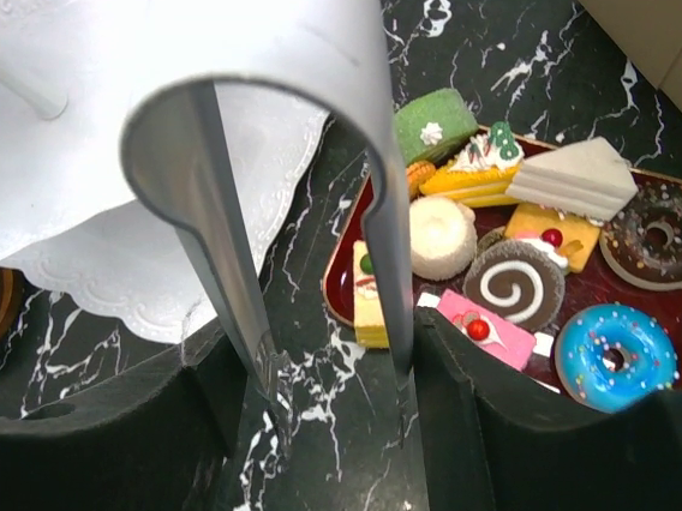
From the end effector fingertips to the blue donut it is 0.233 metres.
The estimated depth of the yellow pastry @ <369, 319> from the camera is 0.325 metres.
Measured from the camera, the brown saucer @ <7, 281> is 0.438 metres away.
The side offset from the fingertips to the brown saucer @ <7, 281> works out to 0.287 metres to the left.
